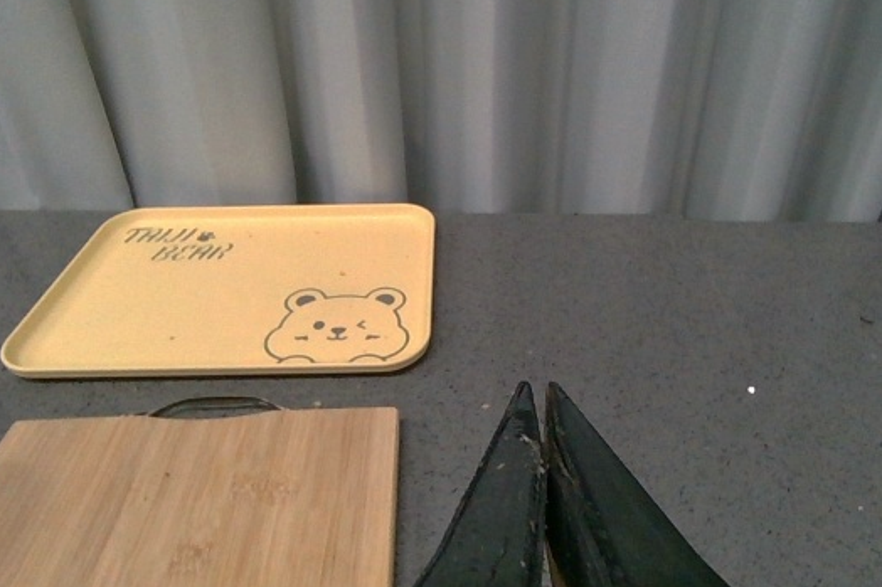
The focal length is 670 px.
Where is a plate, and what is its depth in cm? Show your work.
Position in the image: (253, 291)
Edges: (45, 295), (432, 287)
Size in the image = √((432 − 45)² + (295 − 287)²) = 387 px
Real size ≈ 31.6 cm
Distance from the camera = focal length × real size / size in the image = 670 × 31.6 / 387 = 54.7 cm
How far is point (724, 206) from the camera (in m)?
0.685
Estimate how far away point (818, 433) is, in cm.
42.5
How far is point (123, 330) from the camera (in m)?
0.516
